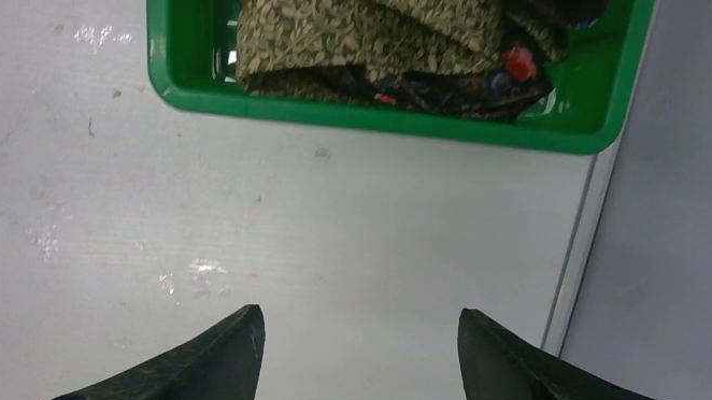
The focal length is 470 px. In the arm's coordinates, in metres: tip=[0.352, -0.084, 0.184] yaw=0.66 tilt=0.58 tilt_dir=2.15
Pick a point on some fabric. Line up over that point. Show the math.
Fabric: pixel (433, 56)
Going straight down, the gripper lands at: (348, 208)
Offset right in the picture ~ 0.043 m
Offset up in the picture ~ 0.091 m
Picture right, in the arm's axes = (cos(yaw), sin(yaw)) = (cos(0.66), sin(0.66)) = (0.790, 0.613)
Picture up, in the arm's axes = (-sin(yaw), cos(yaw)) = (-0.613, 0.790)
Move = offset right * picture right + offset up * picture up = 0.043 * (0.790, 0.613) + 0.091 * (-0.613, 0.790) = (-0.022, 0.098) m
New position = tip + move = (0.352, -0.084) + (-0.022, 0.098) = (0.330, 0.014) m
Distance to move = sqrt((-0.022)**2 + 0.098**2) = 0.100 m
Lined up to begin with (within 0.02 m)? 0.100 >= 0.02, so no
